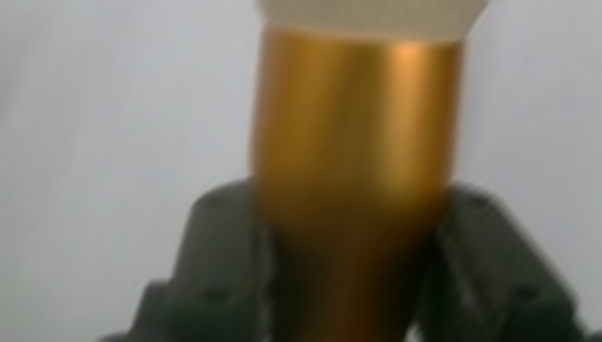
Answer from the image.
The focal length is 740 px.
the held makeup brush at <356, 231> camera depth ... 8.2 centimetres
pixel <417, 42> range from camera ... 7.9 centimetres
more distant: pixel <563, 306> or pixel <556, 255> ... Pixel <556, 255>
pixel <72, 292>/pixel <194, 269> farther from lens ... Pixel <72, 292>
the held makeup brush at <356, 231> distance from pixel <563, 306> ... 2.3 centimetres
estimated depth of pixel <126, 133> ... 18.1 centimetres
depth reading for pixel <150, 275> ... 16.9 centimetres
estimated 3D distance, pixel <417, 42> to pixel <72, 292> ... 11.6 centimetres
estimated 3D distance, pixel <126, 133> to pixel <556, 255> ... 11.2 centimetres
